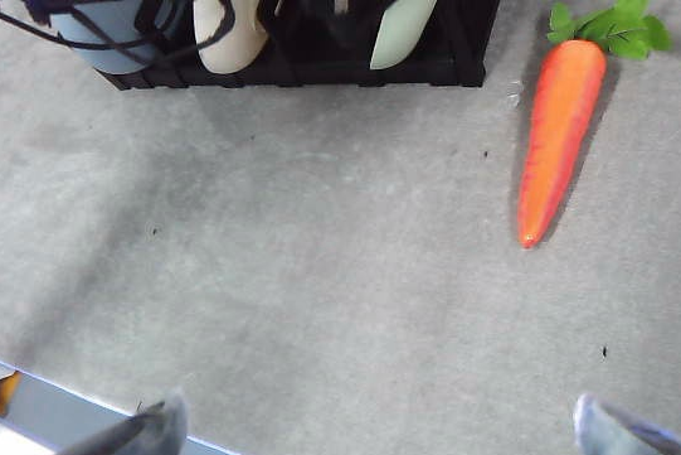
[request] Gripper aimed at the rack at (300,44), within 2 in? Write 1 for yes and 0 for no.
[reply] 0
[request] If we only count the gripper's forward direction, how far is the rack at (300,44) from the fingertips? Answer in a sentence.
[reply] The remaining forward travel before the fingers are even with the rack at (300,44) is 42.0 cm.
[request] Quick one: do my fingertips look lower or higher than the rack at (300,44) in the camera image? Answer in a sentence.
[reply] The fingertips are lower in the camera image.
